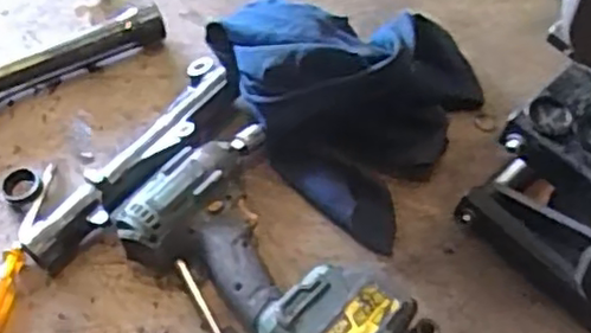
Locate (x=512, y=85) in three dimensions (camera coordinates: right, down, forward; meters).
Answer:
(0.230, -0.086, 0.818)

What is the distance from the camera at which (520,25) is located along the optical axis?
846mm

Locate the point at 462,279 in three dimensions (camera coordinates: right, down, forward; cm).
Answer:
(15.1, 10.2, 69.8)

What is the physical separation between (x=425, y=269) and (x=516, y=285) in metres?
0.09

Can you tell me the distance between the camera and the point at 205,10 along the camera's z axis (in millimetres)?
847

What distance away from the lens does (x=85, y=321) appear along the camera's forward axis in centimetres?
64.1

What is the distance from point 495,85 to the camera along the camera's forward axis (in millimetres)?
817

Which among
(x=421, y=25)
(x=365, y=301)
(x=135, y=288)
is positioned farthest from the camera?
(x=421, y=25)

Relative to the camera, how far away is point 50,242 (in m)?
0.65

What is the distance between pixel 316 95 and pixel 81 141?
247 millimetres

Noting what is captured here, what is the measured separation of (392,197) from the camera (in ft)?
2.36

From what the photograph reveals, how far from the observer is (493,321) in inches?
26.70

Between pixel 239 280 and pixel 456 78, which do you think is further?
pixel 456 78

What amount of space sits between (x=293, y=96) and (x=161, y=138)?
12.5 cm

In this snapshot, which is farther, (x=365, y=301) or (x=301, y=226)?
(x=301, y=226)

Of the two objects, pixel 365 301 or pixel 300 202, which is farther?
pixel 300 202

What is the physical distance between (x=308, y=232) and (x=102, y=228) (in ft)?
0.62

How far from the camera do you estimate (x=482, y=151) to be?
30.25 inches

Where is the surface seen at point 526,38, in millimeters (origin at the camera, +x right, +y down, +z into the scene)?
(252, -140, 839)

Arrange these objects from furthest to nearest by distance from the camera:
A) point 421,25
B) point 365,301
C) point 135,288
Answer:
point 421,25 → point 135,288 → point 365,301

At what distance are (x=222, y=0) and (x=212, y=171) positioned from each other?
0.890 feet

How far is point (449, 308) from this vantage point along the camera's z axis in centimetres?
67.6

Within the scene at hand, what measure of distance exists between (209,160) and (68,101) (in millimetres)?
188
